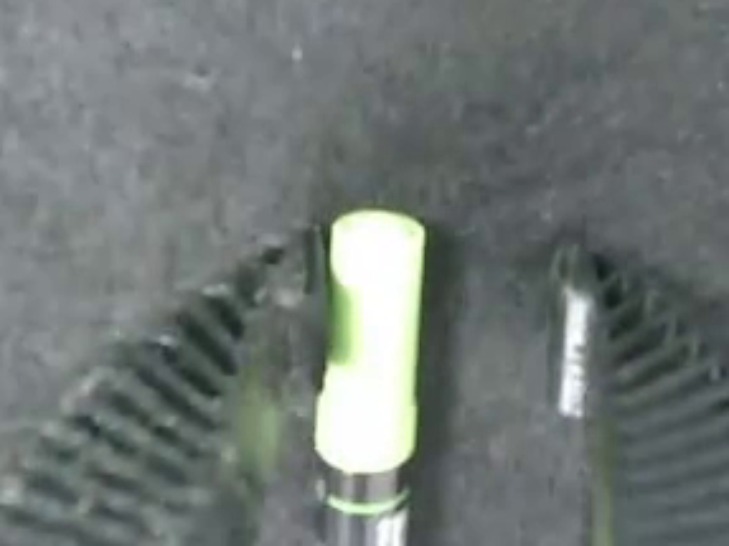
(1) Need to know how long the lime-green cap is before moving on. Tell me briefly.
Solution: close to 0.027 m
